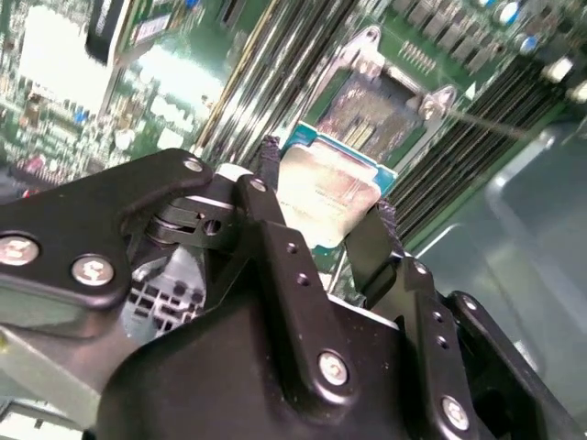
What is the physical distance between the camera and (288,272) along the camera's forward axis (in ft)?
0.252

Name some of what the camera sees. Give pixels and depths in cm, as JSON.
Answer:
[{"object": "cpu", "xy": [335, 196], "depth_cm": 14.5}]

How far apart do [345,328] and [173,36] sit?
0.181 m

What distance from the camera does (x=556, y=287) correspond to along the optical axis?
17.0 cm

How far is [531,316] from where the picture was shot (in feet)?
0.565

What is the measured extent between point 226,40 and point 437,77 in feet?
0.385

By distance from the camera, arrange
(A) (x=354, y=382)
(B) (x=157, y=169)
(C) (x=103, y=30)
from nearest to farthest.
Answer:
(A) (x=354, y=382)
(B) (x=157, y=169)
(C) (x=103, y=30)

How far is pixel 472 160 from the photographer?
226 mm

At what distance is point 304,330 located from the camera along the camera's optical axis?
6.5cm

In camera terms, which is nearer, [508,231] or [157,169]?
[157,169]

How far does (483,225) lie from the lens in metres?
0.225

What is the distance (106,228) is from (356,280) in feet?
0.307

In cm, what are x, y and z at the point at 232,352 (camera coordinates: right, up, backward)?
(-1.0, -2.3, -6.3)

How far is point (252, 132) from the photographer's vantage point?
220 millimetres

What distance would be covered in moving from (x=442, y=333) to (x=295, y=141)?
8.0cm

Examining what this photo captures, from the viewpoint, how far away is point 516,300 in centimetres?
18.3

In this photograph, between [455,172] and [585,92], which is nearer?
[585,92]

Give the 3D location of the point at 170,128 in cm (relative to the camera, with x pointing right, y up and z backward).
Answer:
(-7.5, 5.5, -22.3)
